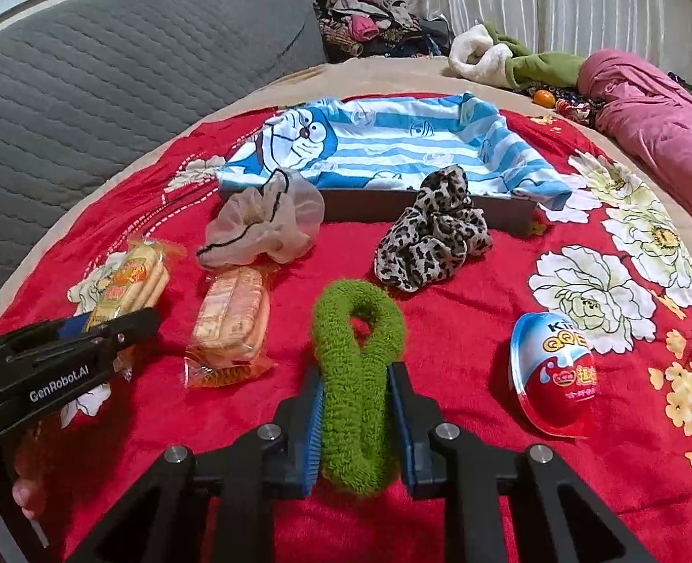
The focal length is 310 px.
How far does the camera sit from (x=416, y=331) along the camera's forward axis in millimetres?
174

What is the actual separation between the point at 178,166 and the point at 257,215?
26.5 cm

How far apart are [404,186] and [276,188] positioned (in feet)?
0.350

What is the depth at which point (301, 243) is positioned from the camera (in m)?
0.219

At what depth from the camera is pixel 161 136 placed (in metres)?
0.671

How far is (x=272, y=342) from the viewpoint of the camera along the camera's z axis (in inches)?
7.08

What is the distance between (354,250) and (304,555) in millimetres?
204

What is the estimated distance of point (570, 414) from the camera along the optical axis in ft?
0.358

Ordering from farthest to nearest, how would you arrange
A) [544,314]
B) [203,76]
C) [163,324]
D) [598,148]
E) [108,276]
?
1. [203,76]
2. [598,148]
3. [108,276]
4. [163,324]
5. [544,314]

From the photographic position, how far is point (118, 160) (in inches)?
22.17

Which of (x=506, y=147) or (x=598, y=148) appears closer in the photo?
(x=506, y=147)

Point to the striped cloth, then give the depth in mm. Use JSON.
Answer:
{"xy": [388, 145], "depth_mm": 385}

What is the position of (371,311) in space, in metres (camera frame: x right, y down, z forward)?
(0.011, 0.013, 0.133)

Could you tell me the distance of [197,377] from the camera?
0.490 ft

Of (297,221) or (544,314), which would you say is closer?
(544,314)

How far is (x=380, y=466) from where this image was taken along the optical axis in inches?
3.53

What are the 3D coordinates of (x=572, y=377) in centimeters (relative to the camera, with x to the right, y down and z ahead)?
(10.3, 4.3, 10.9)

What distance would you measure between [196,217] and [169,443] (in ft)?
0.815
